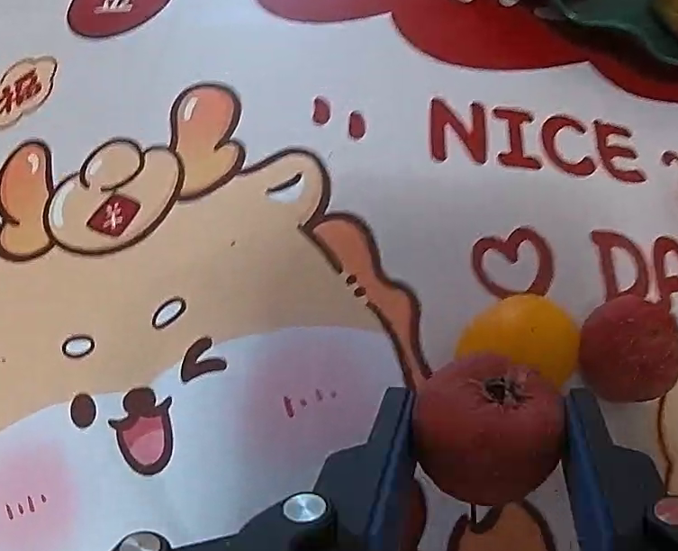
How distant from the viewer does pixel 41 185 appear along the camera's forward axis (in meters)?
0.182

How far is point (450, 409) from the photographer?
103 mm

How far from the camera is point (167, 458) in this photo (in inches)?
5.77

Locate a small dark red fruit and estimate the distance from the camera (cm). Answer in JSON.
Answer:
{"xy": [488, 433], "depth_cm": 9.9}

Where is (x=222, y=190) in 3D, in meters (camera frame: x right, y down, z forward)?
(-0.040, -0.028, 0.185)

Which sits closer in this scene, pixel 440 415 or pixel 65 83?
pixel 440 415

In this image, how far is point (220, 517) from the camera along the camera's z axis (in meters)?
0.140

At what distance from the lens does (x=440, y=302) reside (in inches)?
6.73

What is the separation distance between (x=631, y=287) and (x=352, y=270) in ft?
0.324

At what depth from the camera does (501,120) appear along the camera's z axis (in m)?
0.206

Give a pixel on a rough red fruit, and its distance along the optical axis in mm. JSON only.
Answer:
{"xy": [632, 352], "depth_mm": 140}

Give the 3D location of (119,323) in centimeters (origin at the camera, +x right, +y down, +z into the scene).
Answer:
(-6.9, 1.5, 16.3)

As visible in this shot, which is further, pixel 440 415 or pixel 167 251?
pixel 167 251

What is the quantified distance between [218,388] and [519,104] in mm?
158

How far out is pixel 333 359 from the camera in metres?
0.162

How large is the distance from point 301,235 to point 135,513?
0.327ft

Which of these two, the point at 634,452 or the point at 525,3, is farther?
the point at 525,3

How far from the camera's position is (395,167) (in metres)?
0.192

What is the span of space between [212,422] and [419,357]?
0.064m
